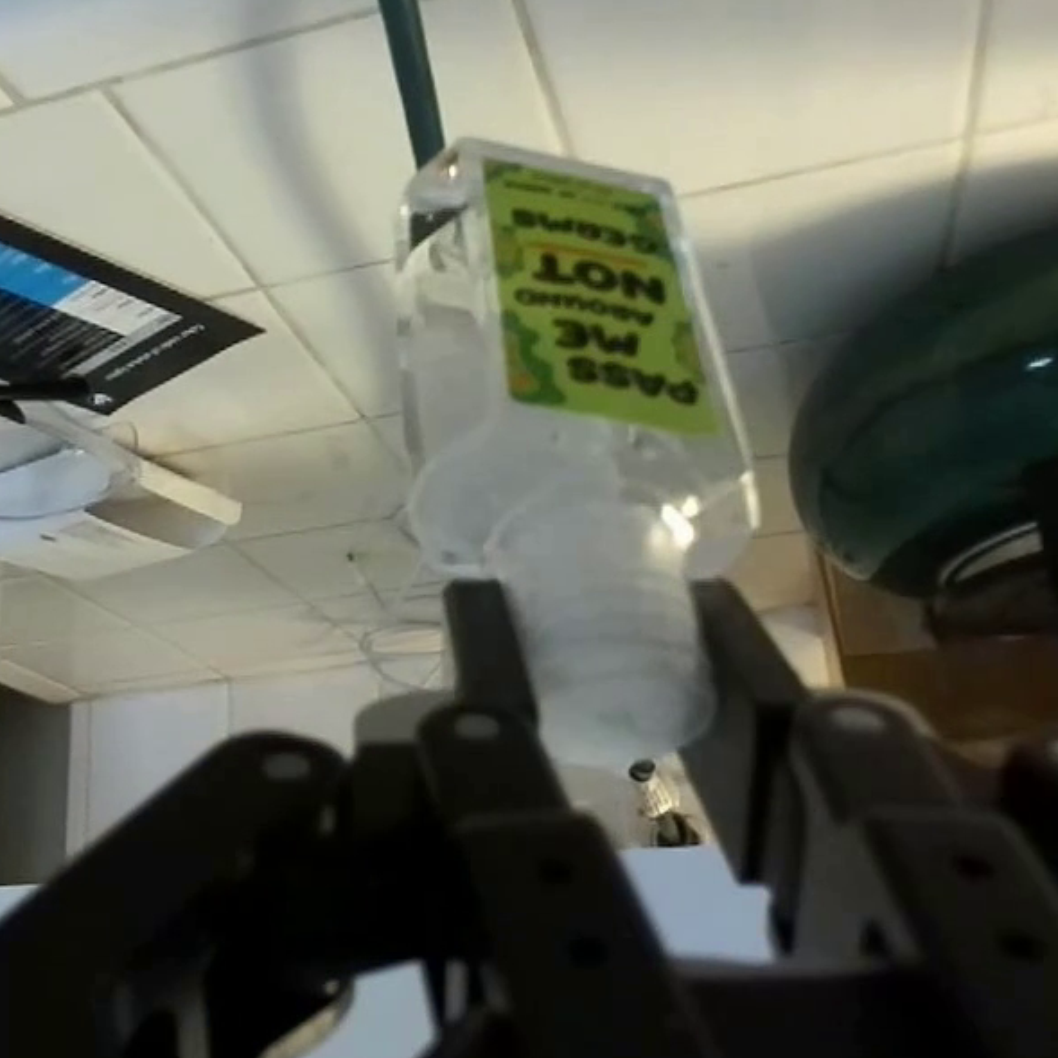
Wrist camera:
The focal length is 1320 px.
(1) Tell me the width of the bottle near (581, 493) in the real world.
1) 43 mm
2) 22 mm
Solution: 1
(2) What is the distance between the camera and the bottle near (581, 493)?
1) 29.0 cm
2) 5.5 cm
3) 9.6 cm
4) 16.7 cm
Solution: 4
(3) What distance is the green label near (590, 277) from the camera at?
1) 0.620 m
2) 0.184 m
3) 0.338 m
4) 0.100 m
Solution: 2
